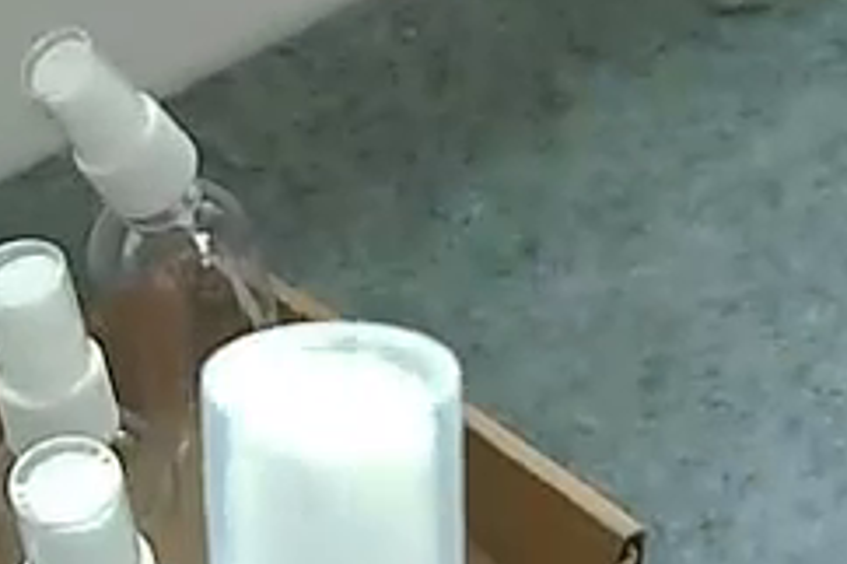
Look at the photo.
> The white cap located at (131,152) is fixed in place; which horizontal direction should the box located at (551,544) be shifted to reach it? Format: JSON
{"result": "left"}
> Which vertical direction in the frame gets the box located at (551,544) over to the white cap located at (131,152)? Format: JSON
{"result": "up"}
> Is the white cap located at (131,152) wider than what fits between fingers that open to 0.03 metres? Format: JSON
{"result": false}
